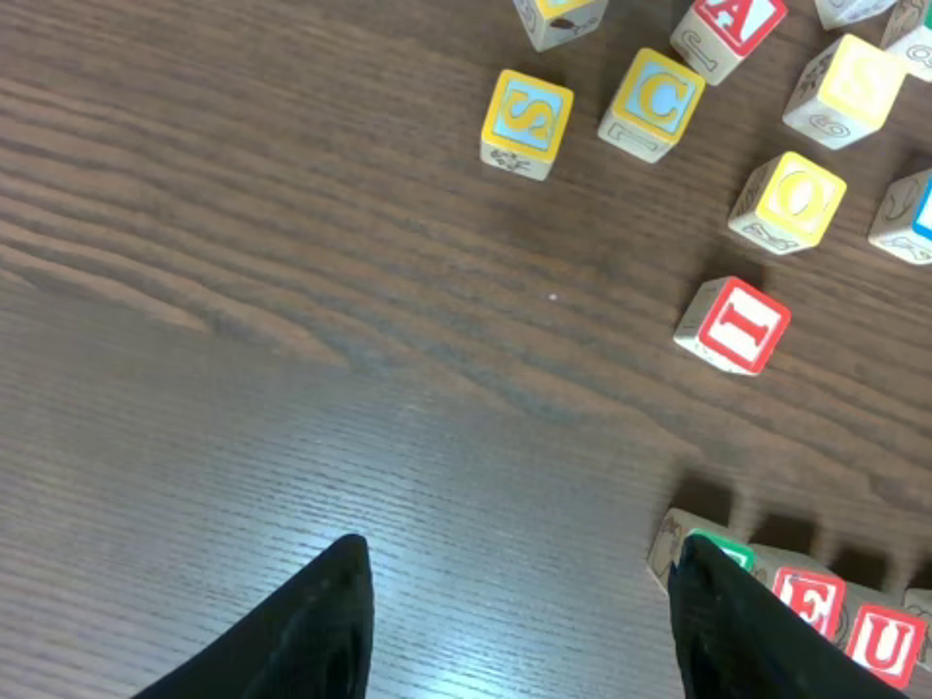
How much does the wrist need to advance for the fingertips to be even with the yellow cube at [532, 103]? Give it in centimeters.
Answer:
Close to 19.0 cm.
How far left/right must the TCP travel to sit in line with the yellow cube at [532, 103]? Give it in centimeters.
Answer:
0.6 cm right.
To aim straight at the yellow cube at [532, 103], how far up or down in the gripper's frame should the gripper travel? Give it in centimeters.
Answer:
Move 5.1 cm up.
